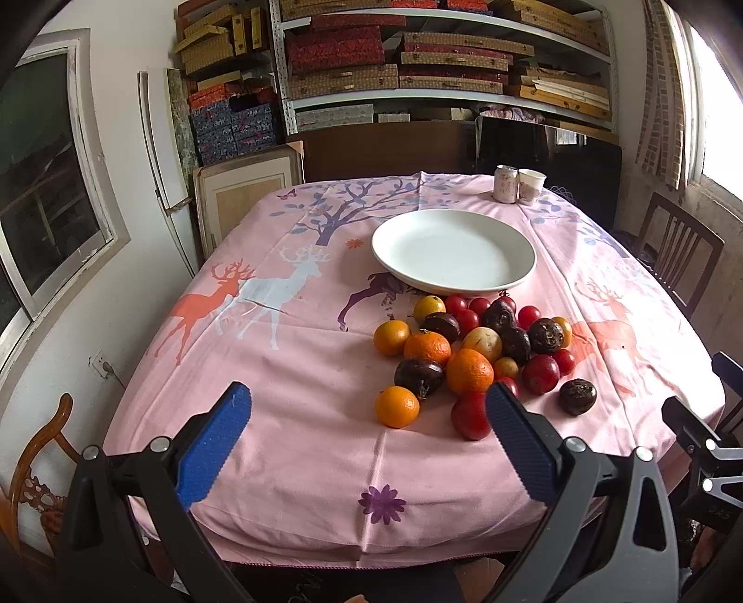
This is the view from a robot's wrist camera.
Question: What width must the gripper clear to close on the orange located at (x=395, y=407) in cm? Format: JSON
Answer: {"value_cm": 3.6}

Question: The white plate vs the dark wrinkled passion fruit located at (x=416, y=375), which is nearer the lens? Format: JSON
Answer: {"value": "dark wrinkled passion fruit"}

